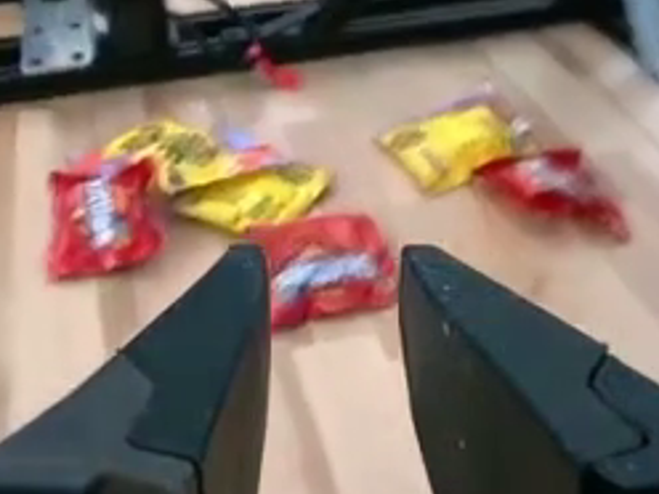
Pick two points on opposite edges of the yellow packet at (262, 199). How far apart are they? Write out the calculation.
Real size ~ 8.5 cm
Edge pixels: (194, 219), (329, 180)
Size in the image = sqrt((329 - 194)**2 + (219 - 180)**2) = 141 px
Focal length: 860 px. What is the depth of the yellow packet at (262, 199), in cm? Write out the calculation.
Depth = focal length * real size / size in the image = 860 * 8.5 / 141 = 51.8 cm
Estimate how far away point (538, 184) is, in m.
0.49
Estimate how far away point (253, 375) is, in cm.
8.2
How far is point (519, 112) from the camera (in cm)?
58.3
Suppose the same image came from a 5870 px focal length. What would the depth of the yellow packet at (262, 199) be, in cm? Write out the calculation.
Depth = focal length * real size / size in the image = 5870 * 8.5 / 141 = 353.9 cm
